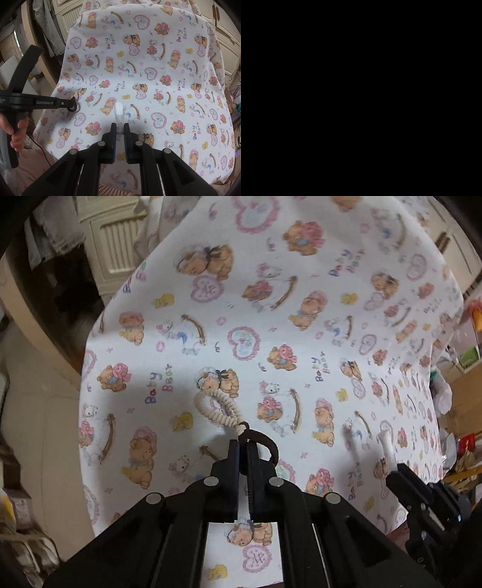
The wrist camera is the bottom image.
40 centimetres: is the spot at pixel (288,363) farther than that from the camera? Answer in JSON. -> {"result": false}
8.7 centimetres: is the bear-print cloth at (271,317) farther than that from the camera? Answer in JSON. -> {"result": true}
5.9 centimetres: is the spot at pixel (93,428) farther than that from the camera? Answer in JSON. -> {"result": true}
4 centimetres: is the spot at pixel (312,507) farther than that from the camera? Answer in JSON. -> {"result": true}
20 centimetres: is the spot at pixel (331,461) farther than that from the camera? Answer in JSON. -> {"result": false}
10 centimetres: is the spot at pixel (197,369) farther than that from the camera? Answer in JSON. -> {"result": true}
